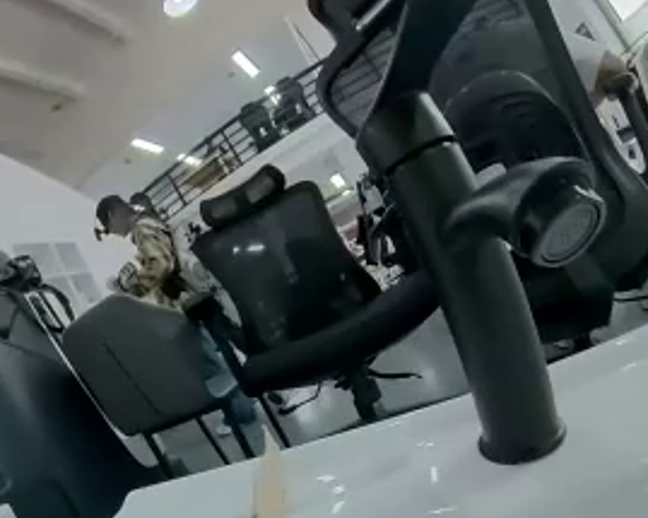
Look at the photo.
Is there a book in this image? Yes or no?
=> No.
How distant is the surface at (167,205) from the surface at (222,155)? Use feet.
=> Approximately 4.0 feet.
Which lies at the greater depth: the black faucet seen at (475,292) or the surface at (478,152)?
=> The surface at (478,152).
